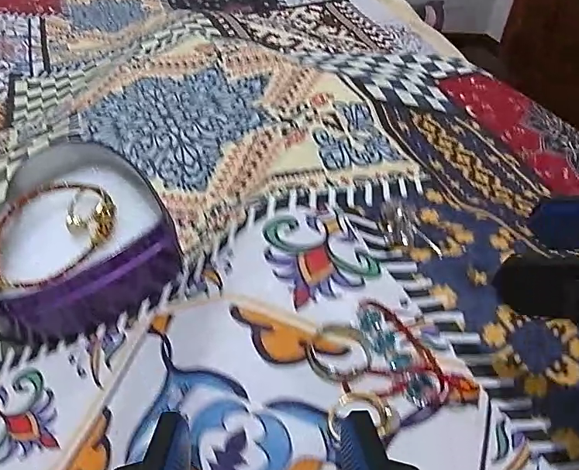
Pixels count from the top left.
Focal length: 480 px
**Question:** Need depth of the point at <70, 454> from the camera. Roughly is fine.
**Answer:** roughly 15 centimeters

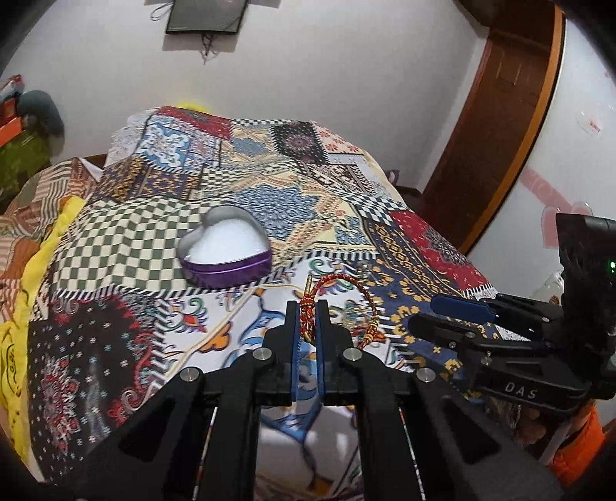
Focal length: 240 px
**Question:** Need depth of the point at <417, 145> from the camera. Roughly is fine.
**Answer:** roughly 179 centimeters

